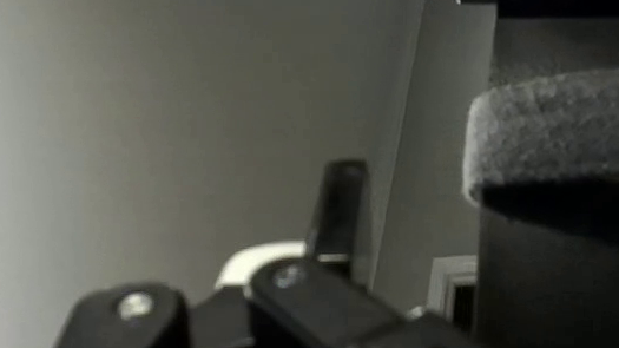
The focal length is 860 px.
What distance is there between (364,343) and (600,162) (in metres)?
0.08

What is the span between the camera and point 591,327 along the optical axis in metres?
0.14

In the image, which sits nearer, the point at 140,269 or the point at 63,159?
the point at 63,159

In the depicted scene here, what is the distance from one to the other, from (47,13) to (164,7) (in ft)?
1.61

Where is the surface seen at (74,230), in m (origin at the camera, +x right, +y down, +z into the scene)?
(-0.606, 0.144, 2.430)

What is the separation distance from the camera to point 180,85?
2.87m

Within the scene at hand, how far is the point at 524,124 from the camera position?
0.17 meters

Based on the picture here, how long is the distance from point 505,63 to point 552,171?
54 mm

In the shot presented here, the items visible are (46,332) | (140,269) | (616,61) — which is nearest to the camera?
(616,61)

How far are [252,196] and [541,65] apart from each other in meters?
2.97

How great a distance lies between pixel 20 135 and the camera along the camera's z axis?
7.564 ft

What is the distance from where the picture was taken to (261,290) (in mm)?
114

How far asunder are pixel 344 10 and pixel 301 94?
0.61 m

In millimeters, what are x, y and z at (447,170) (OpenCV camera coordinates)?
(626, -15, 3885)

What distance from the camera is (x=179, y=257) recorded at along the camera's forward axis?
2.79 metres

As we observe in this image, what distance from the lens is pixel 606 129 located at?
0.16 meters

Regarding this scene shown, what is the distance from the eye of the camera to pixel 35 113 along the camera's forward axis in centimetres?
234.8

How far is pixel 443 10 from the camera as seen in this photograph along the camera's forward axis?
457.4 cm

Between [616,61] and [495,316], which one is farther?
[616,61]

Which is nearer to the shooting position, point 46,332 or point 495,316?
point 495,316

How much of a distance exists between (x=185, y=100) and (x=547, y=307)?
2.78 m

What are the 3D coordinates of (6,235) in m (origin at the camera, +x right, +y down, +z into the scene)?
(-0.715, 0.142, 2.245)

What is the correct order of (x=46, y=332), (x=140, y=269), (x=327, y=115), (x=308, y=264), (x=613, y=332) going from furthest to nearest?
(x=327, y=115) > (x=140, y=269) > (x=46, y=332) > (x=613, y=332) > (x=308, y=264)
